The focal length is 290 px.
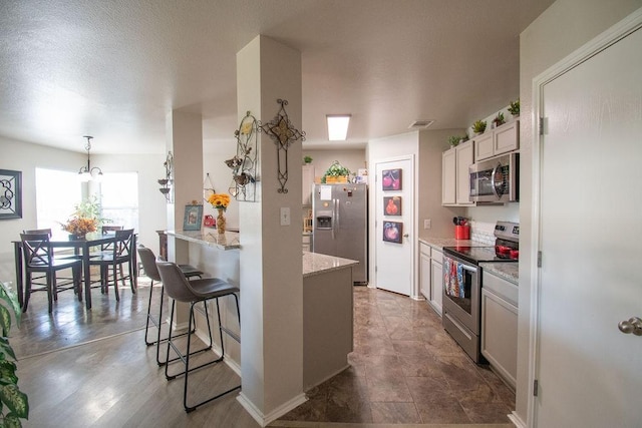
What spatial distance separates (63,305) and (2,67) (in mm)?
3292

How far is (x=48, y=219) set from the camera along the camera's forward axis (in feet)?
17.0

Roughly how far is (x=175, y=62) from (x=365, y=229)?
3545 millimetres

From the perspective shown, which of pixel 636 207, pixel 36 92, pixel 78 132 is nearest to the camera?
pixel 636 207

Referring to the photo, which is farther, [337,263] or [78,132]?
[78,132]

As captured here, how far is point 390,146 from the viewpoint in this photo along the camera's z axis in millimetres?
4496

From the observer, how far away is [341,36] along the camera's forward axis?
5.94ft

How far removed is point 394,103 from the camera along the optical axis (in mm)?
3025

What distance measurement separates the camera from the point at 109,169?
5.97 meters

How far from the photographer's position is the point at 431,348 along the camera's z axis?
2.78 metres

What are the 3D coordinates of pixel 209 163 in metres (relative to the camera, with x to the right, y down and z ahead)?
(-2.24, -1.00, 5.88)

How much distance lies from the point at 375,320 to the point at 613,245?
2.57m

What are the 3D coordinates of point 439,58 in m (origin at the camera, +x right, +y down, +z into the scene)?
(0.85, -1.11, 2.09)

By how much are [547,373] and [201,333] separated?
2909 mm

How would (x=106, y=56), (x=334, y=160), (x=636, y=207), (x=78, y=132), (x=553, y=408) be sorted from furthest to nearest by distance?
(x=334, y=160), (x=78, y=132), (x=106, y=56), (x=553, y=408), (x=636, y=207)

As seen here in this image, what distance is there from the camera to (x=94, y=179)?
197 inches

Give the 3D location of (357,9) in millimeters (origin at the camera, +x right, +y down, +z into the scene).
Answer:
(194, -1087, 1560)

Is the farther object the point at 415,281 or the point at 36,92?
the point at 415,281

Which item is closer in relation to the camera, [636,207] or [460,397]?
[636,207]

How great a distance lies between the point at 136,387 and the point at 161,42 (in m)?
2.46

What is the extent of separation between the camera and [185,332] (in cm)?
323

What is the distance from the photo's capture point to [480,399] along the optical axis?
205cm

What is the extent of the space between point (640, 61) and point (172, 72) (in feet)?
8.86
